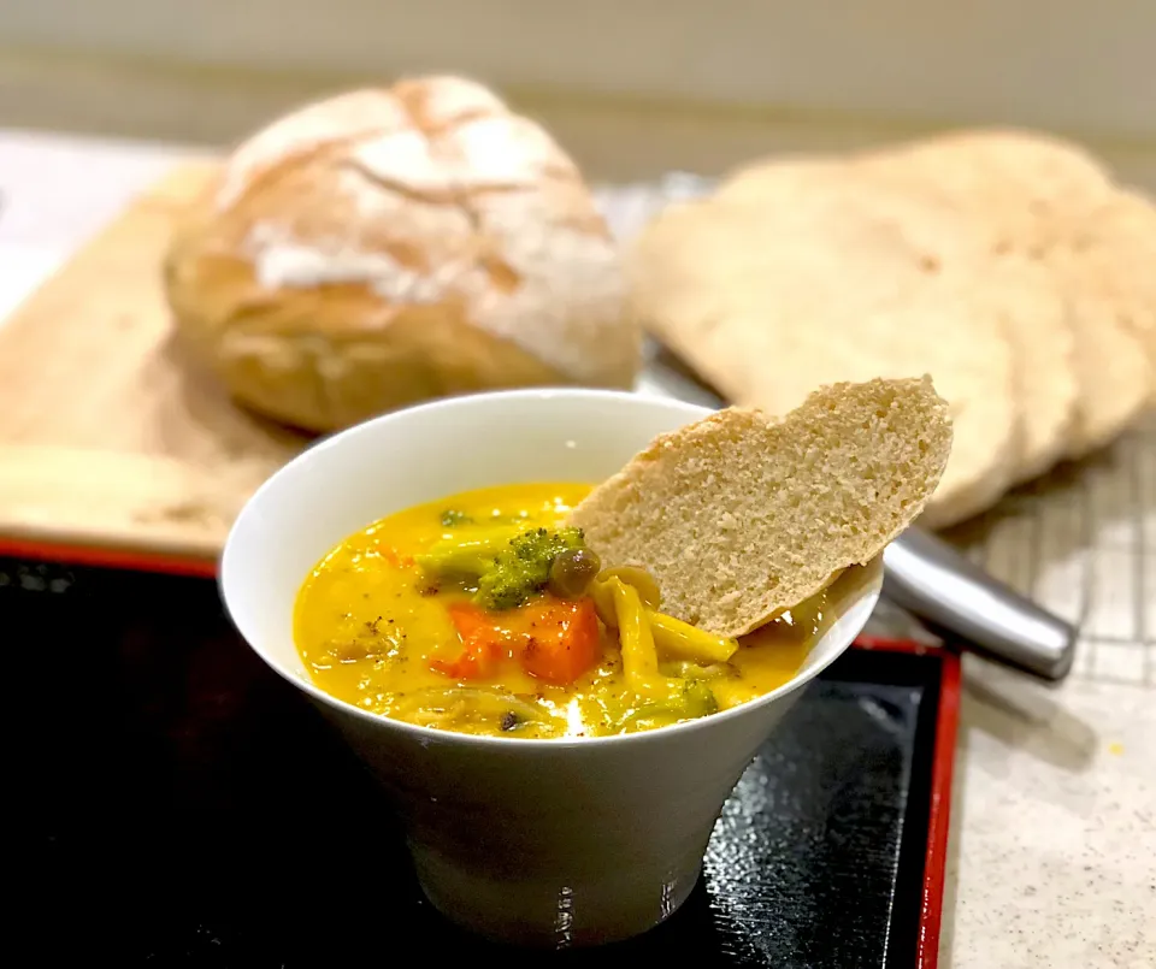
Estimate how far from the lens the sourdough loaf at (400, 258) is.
Around 0.567 m
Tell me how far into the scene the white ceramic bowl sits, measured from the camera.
Around 0.375 m
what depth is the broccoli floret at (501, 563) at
Around 0.410 m
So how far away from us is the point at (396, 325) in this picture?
Around 0.562 m
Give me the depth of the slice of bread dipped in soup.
Around 0.409 m
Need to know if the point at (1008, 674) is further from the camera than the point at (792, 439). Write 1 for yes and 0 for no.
1
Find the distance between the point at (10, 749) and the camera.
Around 0.465 m
